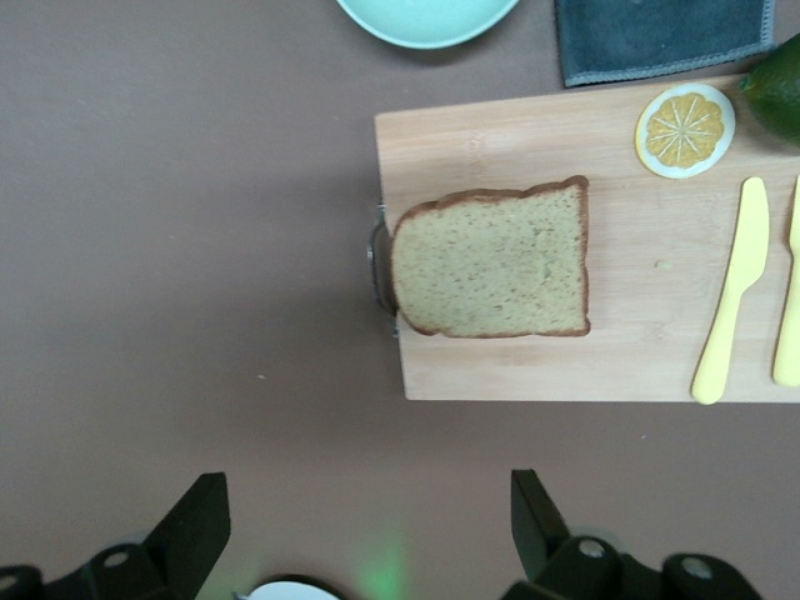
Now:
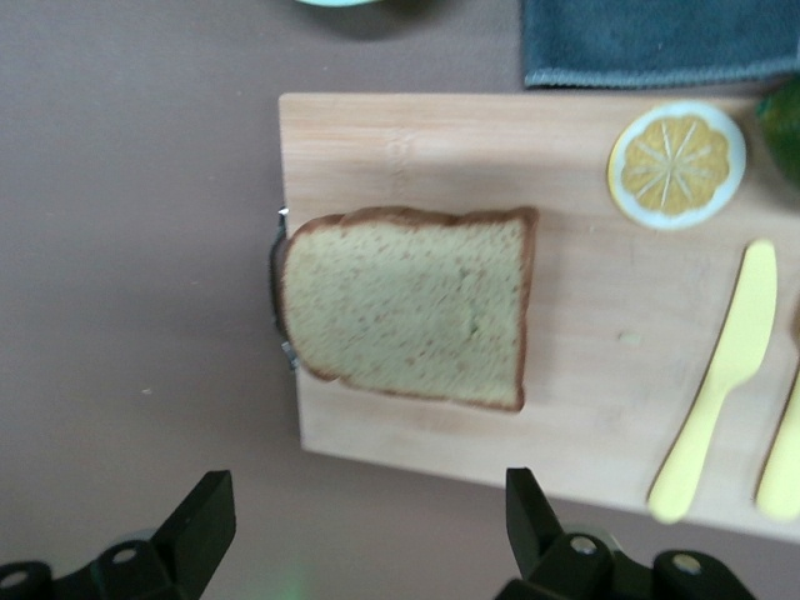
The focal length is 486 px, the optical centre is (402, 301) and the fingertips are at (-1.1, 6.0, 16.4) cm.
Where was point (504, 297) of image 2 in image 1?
[569, 245]
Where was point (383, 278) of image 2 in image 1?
[473, 244]
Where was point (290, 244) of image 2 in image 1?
[397, 229]
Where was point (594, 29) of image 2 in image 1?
[613, 39]
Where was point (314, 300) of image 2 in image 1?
[418, 271]
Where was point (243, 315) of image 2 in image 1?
[346, 297]
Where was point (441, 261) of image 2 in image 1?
[518, 225]
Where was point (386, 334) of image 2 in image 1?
[478, 289]
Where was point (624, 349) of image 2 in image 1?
[661, 273]
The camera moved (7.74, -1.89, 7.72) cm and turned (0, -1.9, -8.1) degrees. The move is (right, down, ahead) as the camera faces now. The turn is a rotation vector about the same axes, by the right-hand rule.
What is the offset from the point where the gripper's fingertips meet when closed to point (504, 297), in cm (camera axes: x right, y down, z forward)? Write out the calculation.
In image 1: (569, 245)
Lens distortion: small
With the camera's turn undone = (569, 245) rotated by (0, 1.9, 8.1) degrees = (594, 270)
Disparity in x = 594 - 504 = 90 px
Pixels from centre = 594 - 402 = 192 px
Depth = (focal length × move right - pixels from centre × move ahead) / disparity = (486 × 7.74 - 192 × 7.72) / 90 = (3761.64 - 1482.24) / 90 = 2279.4 / 90 = 25.3 cm
Right of the camera = (x - centre x) × depth / focal length = (504 - 402) × 25.3 / 486 = 5.3 cm
Down from the camera = (y - centre y) × depth / focal length = (297 - 301) × 25.3 / 486 = -0.2 cm
From the fingertips = (right, down, depth) - fingertips = (5.3, -0.2, 25.3) - (-1.1, 6.0, 16.4) = (6.4, -6.2, 8.9) cm
Between the fingers? no
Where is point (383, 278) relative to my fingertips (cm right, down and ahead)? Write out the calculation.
In image 1: (473, 244)
Lens distortion: small
With the camera's turn undone = (473, 244) rotated by (0, 1.9, 8.1) degrees = (497, 255)
Disparity in x = 497 - 383 = 114 px
Pixels from centre = 497 - 402 = 95 px
Depth = (focal length × move right - pixels from centre × move ahead) / disparity = (486 × 7.74 - 95 × 7.72) / 114 = (3761.64 - 733.4) / 114 = 3028.24 / 114 = 26.6 cm
Right of the camera = (x - centre x) × depth / focal length = (383 - 402) × 26.6 / 486 = -1.0 cm
Down from the camera = (y - centre y) × depth / focal length = (278 - 301) × 26.6 / 486 = -1.3 cm
From the fingertips = (right, down, depth) - fingertips = (-1.0, -1.3, 26.6) - (-1.1, 6.0, 16.4) = (0.1, -7.3, 10.2) cm
Between the fingers? no
